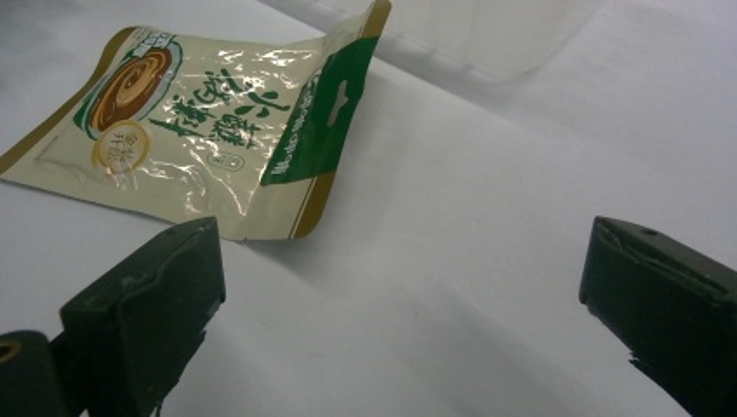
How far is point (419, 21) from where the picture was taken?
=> ~208mm
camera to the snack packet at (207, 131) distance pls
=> ~181mm
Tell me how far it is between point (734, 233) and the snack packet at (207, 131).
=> ~228mm
